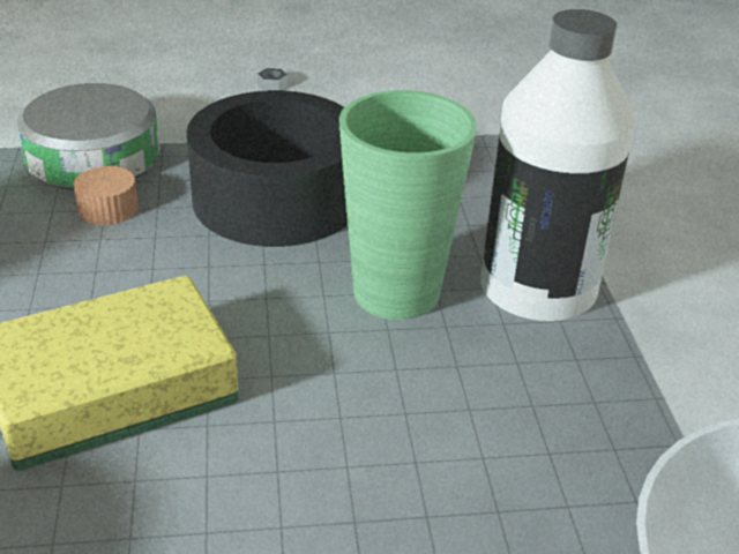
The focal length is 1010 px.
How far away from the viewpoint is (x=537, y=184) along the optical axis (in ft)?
1.61

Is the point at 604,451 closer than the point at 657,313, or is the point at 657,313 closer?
the point at 604,451

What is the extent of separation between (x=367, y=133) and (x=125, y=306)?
150 mm

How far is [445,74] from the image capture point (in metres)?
0.77

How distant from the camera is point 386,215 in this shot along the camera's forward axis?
19.19 inches

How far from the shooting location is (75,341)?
463mm

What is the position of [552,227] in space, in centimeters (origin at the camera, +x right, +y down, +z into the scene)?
(9.1, -2.4, 50.2)

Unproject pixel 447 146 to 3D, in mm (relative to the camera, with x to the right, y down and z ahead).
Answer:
(40, -67, 517)

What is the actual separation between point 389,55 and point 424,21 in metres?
0.08

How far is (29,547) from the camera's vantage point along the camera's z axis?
1.341 ft

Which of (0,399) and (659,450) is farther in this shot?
(659,450)

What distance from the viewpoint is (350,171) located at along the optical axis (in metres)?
0.49

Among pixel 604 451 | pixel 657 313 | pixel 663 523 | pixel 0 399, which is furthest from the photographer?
pixel 657 313

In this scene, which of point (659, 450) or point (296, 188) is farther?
point (296, 188)

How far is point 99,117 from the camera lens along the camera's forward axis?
626mm

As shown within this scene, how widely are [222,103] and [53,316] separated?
0.20 m

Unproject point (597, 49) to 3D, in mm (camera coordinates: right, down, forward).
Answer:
(105, -105, 464)

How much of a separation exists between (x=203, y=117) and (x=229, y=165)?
0.194 ft

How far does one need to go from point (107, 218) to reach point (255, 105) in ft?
0.38

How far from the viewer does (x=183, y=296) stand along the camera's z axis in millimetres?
493

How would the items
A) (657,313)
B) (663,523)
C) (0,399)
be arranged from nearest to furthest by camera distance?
(663,523) → (0,399) → (657,313)

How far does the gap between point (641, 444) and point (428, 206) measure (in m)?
0.15

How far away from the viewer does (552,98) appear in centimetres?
47.4
